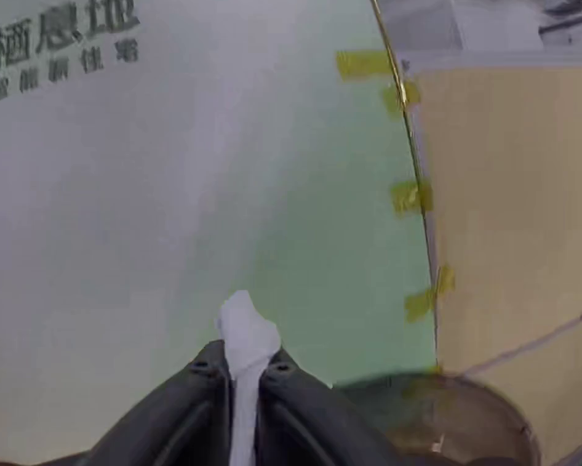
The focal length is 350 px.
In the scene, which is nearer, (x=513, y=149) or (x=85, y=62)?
(x=85, y=62)

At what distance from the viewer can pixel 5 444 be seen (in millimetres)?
503

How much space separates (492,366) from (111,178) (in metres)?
0.859

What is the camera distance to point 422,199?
591 millimetres

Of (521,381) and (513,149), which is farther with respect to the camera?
(521,381)

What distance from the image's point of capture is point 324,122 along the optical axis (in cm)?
54.9

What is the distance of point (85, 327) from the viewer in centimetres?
51.5

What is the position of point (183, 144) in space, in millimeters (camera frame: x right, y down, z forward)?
(-168, -136, 515)

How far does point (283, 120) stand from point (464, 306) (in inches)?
19.35

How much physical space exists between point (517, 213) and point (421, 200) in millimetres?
249

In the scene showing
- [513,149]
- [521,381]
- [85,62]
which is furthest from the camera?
[521,381]

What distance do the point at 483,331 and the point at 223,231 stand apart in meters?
0.563

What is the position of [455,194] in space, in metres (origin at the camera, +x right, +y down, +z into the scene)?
(0.306, -0.064, 0.604)

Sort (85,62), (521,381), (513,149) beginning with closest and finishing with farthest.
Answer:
(85,62) < (513,149) < (521,381)

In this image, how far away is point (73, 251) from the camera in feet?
1.636

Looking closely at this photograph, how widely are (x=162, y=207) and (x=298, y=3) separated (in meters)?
0.422

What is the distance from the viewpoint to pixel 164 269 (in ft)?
1.735

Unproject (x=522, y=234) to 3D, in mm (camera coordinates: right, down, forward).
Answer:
(490, 17, 646)

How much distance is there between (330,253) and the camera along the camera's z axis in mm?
572

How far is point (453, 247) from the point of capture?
61.5 centimetres

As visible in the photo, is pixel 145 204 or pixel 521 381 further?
pixel 521 381

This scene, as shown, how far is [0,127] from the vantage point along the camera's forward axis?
453mm

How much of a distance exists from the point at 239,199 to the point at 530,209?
1.976 ft
